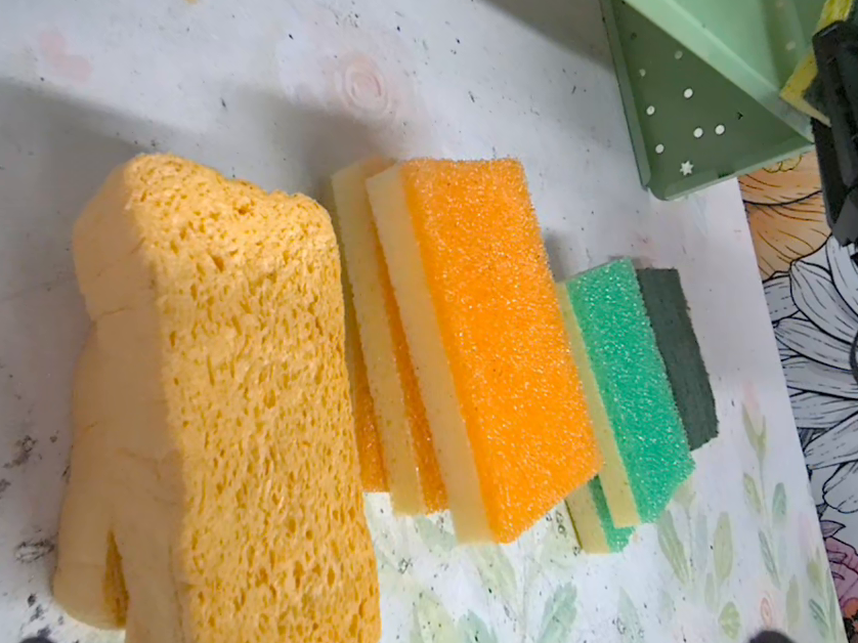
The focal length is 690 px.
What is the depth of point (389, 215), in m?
0.224
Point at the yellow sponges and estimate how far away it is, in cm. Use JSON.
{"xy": [213, 428], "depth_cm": 14.9}
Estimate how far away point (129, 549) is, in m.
0.152
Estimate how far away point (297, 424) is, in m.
0.164
